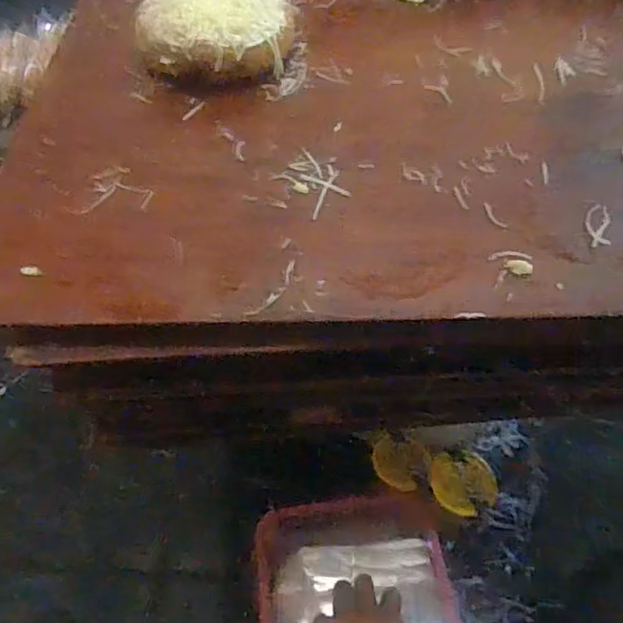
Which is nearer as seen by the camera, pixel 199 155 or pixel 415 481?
pixel 199 155

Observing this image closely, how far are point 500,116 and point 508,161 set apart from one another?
4.0cm

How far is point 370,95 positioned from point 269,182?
0.323 feet

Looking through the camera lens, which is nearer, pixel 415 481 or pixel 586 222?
pixel 586 222

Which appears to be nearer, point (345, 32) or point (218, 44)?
point (218, 44)

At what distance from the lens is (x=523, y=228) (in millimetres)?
296

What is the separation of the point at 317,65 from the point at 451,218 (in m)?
0.16

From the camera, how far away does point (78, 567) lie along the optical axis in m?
0.74

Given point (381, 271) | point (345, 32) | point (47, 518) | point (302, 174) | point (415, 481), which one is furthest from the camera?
point (47, 518)

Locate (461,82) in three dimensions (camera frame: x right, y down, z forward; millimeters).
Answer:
(95, -145, 366)

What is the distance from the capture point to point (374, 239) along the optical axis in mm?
292

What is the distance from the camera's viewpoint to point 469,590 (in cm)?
69.1

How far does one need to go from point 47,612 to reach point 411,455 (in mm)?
478

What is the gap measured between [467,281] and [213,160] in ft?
0.52

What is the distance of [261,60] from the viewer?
35.2cm

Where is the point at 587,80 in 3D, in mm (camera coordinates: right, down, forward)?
(173, -145, 367)

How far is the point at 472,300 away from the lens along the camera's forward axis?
0.27 m

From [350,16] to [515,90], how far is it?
5.40 inches

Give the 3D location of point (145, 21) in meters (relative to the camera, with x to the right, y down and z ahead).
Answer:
(-0.102, -0.178, 0.349)

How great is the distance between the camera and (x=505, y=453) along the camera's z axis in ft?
2.53

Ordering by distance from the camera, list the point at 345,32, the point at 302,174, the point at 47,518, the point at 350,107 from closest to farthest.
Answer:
the point at 302,174, the point at 350,107, the point at 345,32, the point at 47,518

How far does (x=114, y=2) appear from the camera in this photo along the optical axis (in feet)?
1.44

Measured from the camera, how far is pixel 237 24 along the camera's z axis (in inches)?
13.70
